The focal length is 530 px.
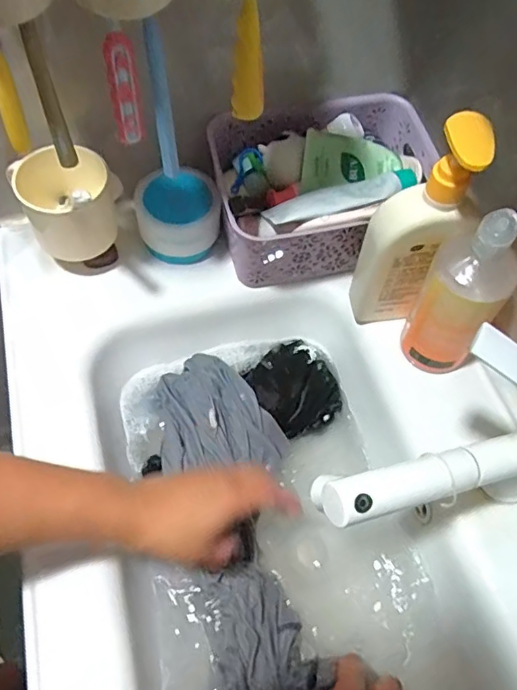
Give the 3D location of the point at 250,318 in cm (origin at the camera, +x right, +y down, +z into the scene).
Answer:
(-1.0, -3.0, 60.6)

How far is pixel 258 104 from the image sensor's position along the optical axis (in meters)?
0.42

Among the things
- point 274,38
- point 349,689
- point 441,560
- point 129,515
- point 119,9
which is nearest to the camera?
point 119,9

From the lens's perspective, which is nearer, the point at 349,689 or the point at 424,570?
the point at 349,689

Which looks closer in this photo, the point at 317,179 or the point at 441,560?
the point at 441,560

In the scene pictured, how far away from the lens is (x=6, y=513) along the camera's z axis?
1.059 feet

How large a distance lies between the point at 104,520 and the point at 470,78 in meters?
0.60

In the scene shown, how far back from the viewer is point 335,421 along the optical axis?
60.5 centimetres

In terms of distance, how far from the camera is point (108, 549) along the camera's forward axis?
1.441 feet

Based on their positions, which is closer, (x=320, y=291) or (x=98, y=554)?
(x=98, y=554)

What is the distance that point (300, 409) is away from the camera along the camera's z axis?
1.909ft

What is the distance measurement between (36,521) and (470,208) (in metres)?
0.40

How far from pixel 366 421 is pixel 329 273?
18.9 centimetres

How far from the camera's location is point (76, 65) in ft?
1.65

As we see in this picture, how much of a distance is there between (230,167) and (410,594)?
47.6cm

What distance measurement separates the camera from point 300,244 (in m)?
0.52

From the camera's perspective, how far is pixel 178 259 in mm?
587

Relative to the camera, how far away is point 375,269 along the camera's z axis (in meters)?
0.49

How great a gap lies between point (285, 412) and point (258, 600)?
185 millimetres

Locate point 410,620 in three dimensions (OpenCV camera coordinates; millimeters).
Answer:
(143, 260, 501)

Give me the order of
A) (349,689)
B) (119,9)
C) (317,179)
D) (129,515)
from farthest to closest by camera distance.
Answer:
1. (317,179)
2. (349,689)
3. (129,515)
4. (119,9)

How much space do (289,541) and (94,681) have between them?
223mm

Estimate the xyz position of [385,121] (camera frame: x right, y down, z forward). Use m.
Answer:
(0.146, -0.258, 0.612)
